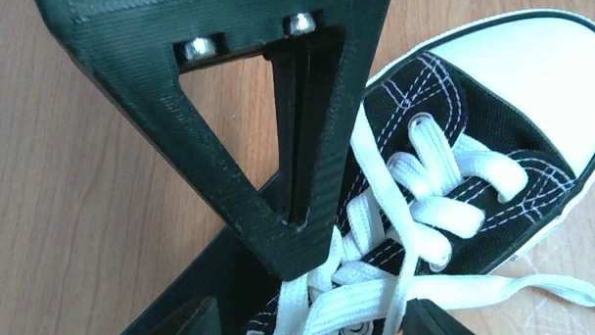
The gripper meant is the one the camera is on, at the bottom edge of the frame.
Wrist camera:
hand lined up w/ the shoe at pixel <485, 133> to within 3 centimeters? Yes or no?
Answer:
No
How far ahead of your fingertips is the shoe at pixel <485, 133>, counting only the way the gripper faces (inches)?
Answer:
2.1 inches
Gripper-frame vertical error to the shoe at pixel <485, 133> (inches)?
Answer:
Up: 1.3 inches
